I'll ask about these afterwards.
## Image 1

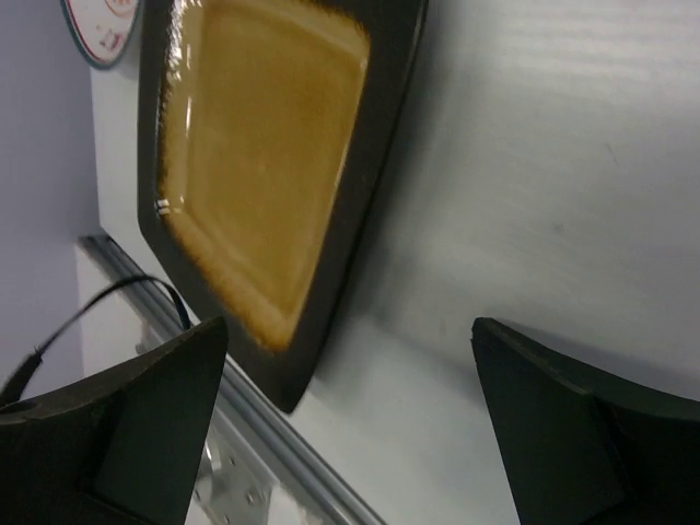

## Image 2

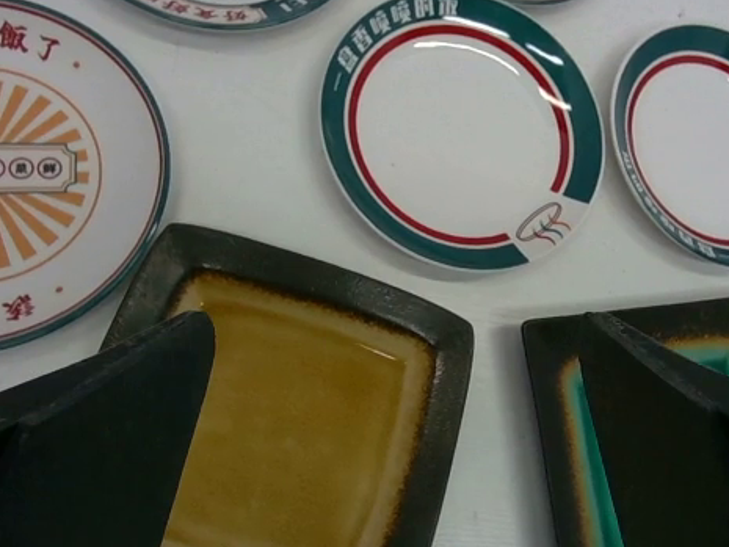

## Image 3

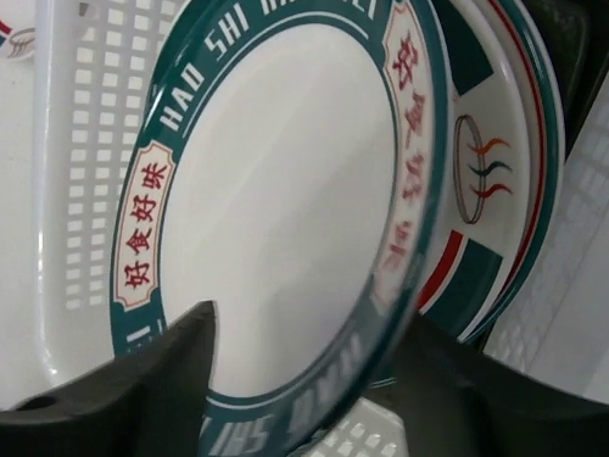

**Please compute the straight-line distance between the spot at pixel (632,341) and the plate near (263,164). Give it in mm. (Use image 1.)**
The distance is about 167 millimetres.

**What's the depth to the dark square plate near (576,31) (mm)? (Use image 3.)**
Estimated at 169 millimetres.

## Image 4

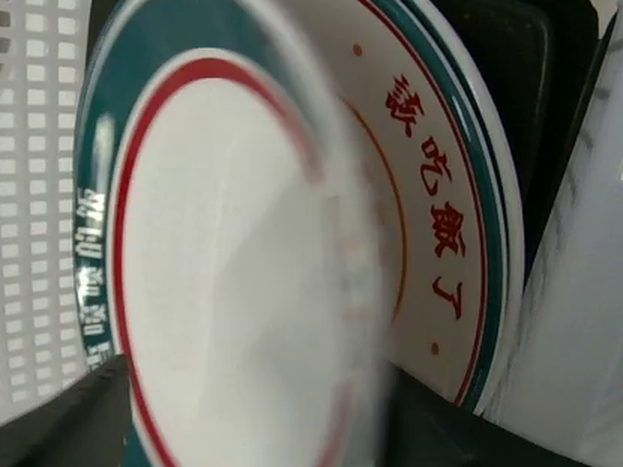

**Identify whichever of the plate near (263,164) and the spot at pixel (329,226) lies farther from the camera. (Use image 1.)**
The farther one is the plate near (263,164).

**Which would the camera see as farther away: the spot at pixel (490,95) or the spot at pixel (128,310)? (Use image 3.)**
That would be the spot at pixel (128,310).

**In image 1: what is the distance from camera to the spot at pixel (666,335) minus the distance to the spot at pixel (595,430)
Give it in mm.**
33 millimetres behind.

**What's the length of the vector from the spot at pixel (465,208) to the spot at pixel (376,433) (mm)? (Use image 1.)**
I'd say 110 millimetres.

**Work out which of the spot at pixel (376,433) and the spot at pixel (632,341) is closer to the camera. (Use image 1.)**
Looks like the spot at pixel (632,341).

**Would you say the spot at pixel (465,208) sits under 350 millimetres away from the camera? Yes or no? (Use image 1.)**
yes

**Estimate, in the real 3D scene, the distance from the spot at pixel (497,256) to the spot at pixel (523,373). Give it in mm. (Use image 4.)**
I'd say 40 millimetres.

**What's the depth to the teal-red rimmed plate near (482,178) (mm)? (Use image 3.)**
Roughly 158 millimetres from the viewpoint.

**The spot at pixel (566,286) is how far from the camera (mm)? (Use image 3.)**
I'd say 134 millimetres.

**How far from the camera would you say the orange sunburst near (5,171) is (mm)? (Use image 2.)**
348 millimetres.

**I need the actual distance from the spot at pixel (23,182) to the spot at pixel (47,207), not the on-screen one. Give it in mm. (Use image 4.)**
Around 17 millimetres, point to point.

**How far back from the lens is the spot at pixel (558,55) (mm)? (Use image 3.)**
Estimated at 173 millimetres.

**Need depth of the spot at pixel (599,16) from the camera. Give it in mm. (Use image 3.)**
It's roughly 169 millimetres from the lens.

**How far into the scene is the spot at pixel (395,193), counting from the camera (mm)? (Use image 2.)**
Depth: 389 millimetres.

